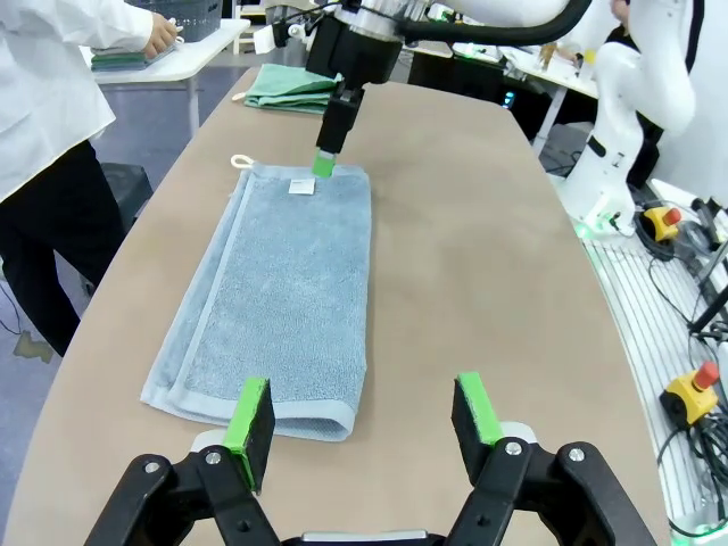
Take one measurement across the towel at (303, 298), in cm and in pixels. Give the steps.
Physical span ≈ 17.8 cm
Edges: (192, 281), (365, 308)
Apparent span = √((365 − 192)² + (308 − 281)²) = 175 px
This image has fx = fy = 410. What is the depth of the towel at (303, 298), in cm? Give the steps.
Depth = focal length × physical span ÷ apparent span = 410 × 17.8 ÷ 175 = 41.7 cm
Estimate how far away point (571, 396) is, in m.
0.373
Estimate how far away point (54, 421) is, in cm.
26.8
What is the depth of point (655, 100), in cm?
56.8
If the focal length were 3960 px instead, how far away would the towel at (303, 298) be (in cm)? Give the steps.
Depth = focal length × physical span ÷ apparent span = 3960 × 17.8 ÷ 175 = 402.8 cm
